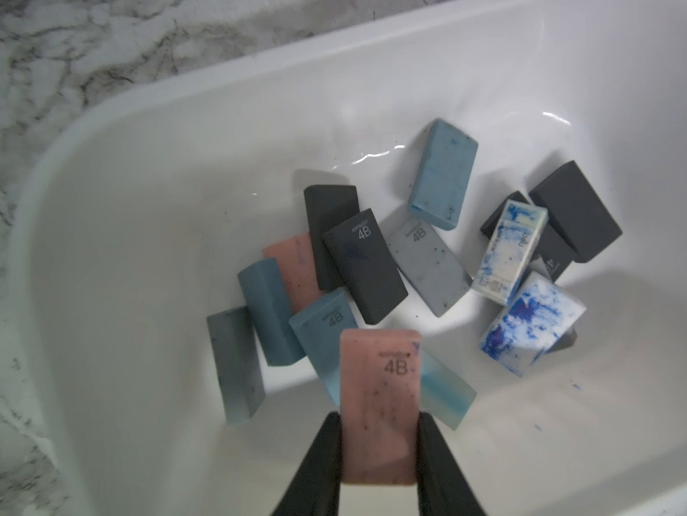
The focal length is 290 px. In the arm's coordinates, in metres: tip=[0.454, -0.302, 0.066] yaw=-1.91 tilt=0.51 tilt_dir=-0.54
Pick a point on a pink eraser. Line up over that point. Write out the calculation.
Pink eraser: at (380, 368)
Spot straight below the gripper: (373, 426)
Error right in the image: about 0.001 m
Error up in the image: about 0.022 m
Image right, in the arm's axes = (cos(yaw), sin(yaw)) = (cos(-1.91), sin(-1.91)) = (-0.333, -0.943)
Image up, in the arm's axes = (-sin(yaw), cos(yaw)) = (0.943, -0.333)
Move = error right * image right + error up * image up = 0.001 * (-0.333, -0.943) + 0.022 * (0.943, -0.333) = (0.020, -0.008) m
Goal = tip + move = (0.454, -0.302) + (0.020, -0.008) = (0.474, -0.310) m
Distance to move = sqrt(0.020^2 + (-0.008)^2) = 0.022 m
Lined up to begin with (within 0.02 m)? 0.022 >= 0.02, so no
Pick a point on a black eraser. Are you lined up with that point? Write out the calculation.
Black eraser: at (354, 241)
Spot straight below the gripper: (373, 426)
Error right in the image: about -0.005 m
Error up in the image: about 0.060 m
Image right, in the arm's axes = (cos(yaw), sin(yaw)) = (cos(-1.91), sin(-1.91)) = (-0.333, -0.943)
Image up, in the arm's axes = (-sin(yaw), cos(yaw)) = (0.943, -0.333)
Move = error right * image right + error up * image up = -0.005 * (-0.333, -0.943) + 0.060 * (0.943, -0.333) = (0.058, -0.015) m
Goal = tip + move = (0.454, -0.302) + (0.058, -0.015) = (0.512, -0.317) m
Distance to move = sqrt(0.058^2 + (-0.015)^2) = 0.060 m
Lined up (within 0.02 m)? 0.060 >= 0.02, so no
